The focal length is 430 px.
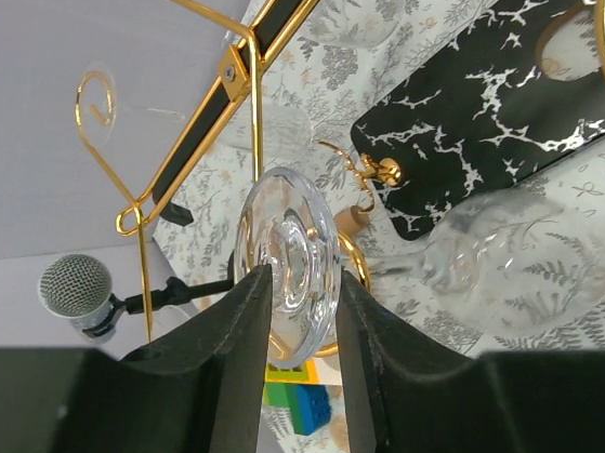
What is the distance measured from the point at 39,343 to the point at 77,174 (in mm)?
241

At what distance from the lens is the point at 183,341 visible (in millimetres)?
82

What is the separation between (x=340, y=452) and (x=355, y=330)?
0.501 metres

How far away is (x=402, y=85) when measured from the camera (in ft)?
1.338

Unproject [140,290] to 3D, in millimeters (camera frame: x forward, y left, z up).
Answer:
(723, 276, -109)

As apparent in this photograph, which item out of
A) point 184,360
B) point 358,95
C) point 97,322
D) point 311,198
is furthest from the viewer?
point 358,95

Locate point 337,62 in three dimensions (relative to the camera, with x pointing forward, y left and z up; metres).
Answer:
(0.482, -0.040, 0.187)

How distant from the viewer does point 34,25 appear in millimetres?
463

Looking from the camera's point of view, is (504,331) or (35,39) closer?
(504,331)

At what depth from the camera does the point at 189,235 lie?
708mm

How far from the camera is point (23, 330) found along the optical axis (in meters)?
0.576

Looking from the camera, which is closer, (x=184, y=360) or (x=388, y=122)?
(x=184, y=360)

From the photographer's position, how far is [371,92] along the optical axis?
45.3 centimetres

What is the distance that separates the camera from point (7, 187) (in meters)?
0.569

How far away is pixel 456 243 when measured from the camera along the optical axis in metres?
0.399

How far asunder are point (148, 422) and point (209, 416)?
14 millimetres

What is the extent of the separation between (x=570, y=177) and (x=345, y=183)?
0.224 metres

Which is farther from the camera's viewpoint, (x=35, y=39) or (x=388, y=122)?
(x=35, y=39)

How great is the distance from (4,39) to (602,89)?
22.43 inches

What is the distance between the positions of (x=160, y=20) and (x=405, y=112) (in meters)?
0.346

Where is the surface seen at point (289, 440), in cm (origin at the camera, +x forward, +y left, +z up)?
(58.0, 1.8, -29.4)

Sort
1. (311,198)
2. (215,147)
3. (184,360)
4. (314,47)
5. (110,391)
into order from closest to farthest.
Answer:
(110,391), (184,360), (311,198), (314,47), (215,147)

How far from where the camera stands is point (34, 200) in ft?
1.990
